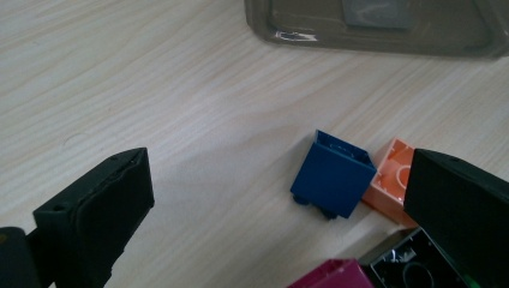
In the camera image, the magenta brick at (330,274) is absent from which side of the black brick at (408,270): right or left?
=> right
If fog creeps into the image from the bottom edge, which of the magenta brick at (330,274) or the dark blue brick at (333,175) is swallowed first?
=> the magenta brick
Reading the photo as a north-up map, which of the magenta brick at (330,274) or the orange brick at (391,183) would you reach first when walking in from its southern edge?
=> the magenta brick
